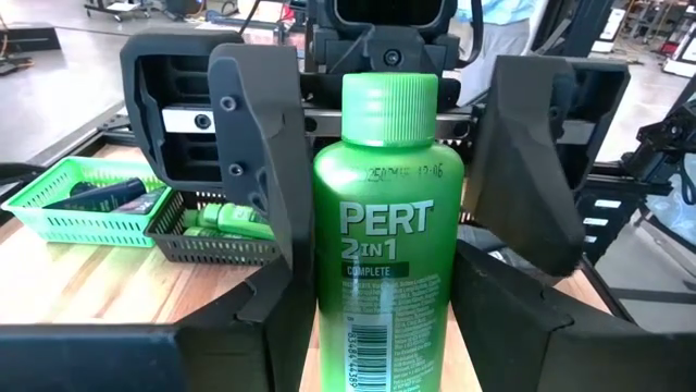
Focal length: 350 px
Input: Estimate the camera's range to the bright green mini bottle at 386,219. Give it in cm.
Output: 8.2
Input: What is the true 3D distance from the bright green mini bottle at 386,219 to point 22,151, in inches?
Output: 110.3
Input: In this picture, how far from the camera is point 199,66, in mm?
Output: 132
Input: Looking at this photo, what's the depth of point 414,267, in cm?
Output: 8.7
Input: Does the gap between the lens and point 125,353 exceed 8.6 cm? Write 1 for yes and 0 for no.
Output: 0
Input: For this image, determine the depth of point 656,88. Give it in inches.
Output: 161.7
